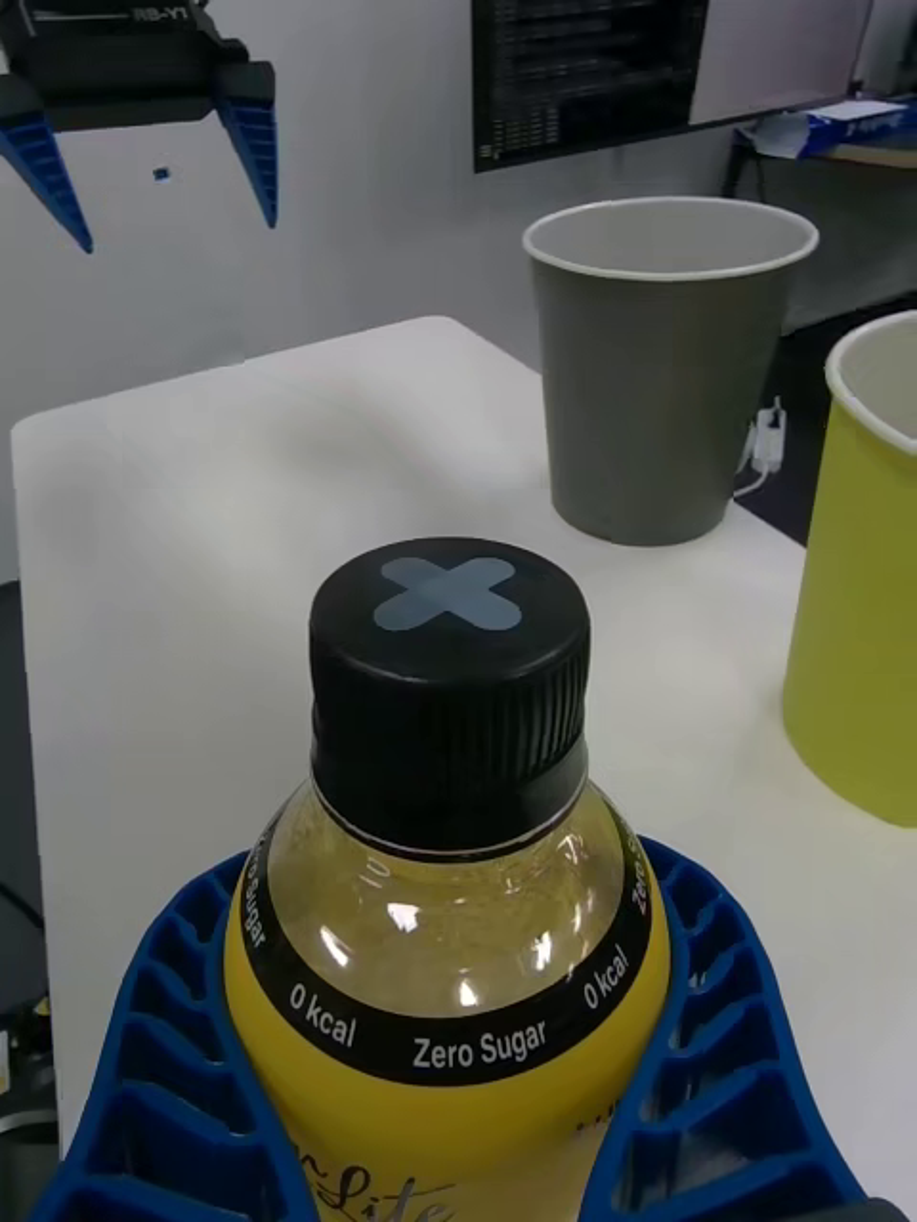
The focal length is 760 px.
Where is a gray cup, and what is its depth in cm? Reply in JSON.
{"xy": [667, 363], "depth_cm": 51.3}
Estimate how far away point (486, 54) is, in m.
1.409
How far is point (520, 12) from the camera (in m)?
1.395
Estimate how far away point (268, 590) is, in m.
0.625
